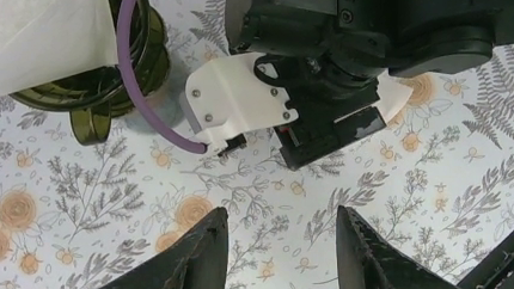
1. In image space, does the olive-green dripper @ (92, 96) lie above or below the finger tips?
above
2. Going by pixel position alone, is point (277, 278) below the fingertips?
yes
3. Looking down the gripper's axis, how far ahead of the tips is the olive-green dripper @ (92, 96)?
5.6 inches
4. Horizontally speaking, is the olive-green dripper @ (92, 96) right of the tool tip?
no
